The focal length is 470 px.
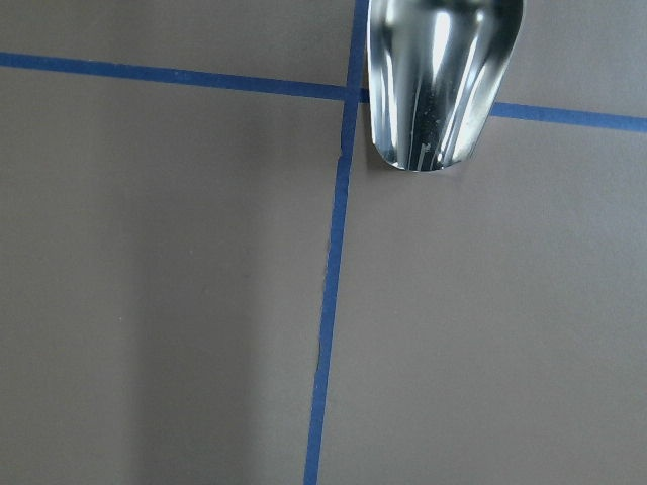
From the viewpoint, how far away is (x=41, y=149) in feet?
1.097

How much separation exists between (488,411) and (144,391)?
255 millimetres

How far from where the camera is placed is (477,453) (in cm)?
34.8

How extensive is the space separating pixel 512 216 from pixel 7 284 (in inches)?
14.56

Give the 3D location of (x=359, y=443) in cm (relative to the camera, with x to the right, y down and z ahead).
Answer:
(2.6, 15.1, 34.8)

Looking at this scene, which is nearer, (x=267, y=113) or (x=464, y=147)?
(x=464, y=147)

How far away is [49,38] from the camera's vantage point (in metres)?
0.330

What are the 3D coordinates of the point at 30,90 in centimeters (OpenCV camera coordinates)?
(-20.9, -10.7, 33.2)

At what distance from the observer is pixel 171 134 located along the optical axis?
334 mm

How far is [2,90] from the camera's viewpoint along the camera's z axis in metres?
0.332

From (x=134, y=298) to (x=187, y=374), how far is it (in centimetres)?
6.8

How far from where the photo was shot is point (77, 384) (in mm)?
345

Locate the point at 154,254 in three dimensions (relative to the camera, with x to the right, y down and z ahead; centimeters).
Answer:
(-12.4, 1.0, 33.9)

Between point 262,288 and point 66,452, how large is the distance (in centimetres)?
19.3

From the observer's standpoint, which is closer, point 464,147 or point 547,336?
point 464,147

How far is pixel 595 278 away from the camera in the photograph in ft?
1.115

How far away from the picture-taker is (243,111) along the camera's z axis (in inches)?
13.09

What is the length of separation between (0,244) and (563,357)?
1.377 ft

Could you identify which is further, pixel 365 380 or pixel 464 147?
pixel 365 380

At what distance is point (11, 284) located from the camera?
1.117 feet

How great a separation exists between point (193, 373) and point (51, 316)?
0.112 metres
